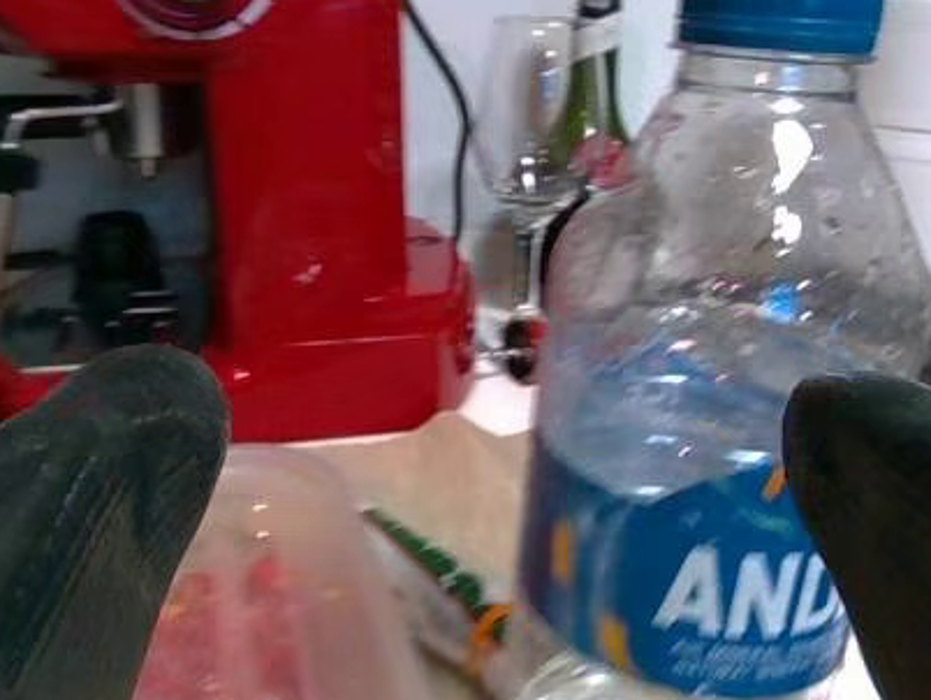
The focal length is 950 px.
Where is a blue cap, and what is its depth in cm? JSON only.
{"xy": [797, 8], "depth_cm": 13.7}
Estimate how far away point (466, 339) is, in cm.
51.2
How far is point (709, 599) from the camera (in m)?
0.145
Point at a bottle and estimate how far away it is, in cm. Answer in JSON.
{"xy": [751, 267], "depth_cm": 14.4}
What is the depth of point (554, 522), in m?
0.161
